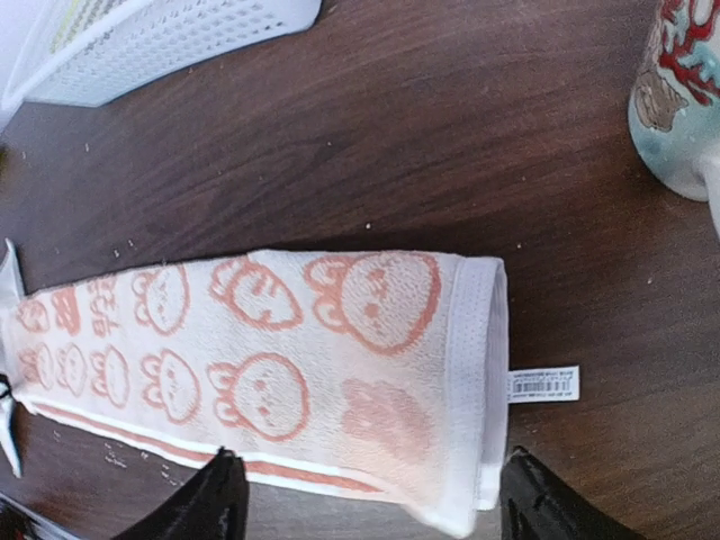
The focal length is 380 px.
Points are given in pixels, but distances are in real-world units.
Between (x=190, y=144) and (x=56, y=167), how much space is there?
10.04 inches

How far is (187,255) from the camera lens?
0.234m

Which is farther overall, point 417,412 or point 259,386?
point 259,386

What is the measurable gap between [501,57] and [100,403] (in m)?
0.377

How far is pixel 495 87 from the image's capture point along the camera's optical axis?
6.97 inches

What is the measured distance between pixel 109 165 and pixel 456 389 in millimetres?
337

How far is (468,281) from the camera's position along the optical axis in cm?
13.9

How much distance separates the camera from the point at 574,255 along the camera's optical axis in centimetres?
15.7

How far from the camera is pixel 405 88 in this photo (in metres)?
0.194

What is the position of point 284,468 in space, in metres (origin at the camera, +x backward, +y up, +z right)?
(-0.183, -0.108, -0.044)

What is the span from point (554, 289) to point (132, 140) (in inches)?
13.19

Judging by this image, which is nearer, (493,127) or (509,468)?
(509,468)

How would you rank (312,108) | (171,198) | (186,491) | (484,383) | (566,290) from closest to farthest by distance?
(186,491) → (484,383) → (566,290) → (312,108) → (171,198)

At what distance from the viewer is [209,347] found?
202 millimetres

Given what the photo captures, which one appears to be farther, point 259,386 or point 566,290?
point 259,386

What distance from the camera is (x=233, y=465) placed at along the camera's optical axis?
8.8 cm

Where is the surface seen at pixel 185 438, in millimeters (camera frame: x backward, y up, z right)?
(-206, -108, -114)

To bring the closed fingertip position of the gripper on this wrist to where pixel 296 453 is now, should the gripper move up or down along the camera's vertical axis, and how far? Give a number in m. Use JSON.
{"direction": "down", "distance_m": 0.041}

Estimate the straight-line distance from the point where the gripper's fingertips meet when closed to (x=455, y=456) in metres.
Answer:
0.058

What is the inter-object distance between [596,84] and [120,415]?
0.381 meters

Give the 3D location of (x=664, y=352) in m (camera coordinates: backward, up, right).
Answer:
(-0.136, -0.039, 0.138)

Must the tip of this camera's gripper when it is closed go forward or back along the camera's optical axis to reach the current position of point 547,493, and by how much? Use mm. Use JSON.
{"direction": "back", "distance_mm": 27}

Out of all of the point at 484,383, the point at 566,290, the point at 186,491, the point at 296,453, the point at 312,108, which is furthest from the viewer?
the point at 312,108

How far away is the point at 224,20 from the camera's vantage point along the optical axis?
190mm

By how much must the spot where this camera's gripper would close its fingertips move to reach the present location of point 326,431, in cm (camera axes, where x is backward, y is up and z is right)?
(-8.0, -2.4, -2.0)

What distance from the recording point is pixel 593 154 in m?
0.157
